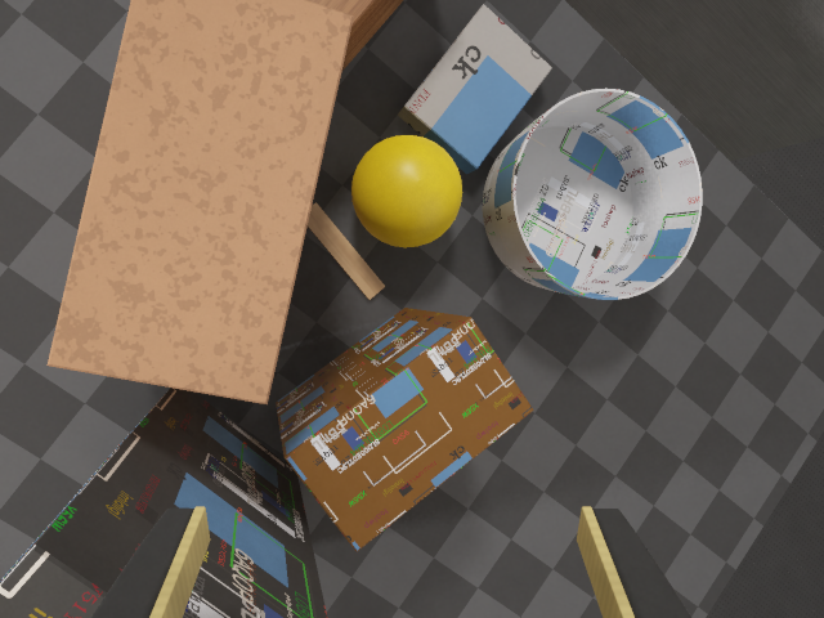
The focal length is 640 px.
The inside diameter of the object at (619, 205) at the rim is 4.8 inches.
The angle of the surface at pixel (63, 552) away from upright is 0 degrees.
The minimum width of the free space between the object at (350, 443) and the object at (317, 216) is 0.7 inches.
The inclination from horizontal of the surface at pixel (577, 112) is 85 degrees.
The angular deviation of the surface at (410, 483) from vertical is 90 degrees.
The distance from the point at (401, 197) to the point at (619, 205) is 7.2 inches.
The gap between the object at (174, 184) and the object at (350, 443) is 1.2 inches.
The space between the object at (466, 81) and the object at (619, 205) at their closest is 0.3 inches.
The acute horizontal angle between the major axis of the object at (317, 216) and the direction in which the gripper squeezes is 50 degrees.
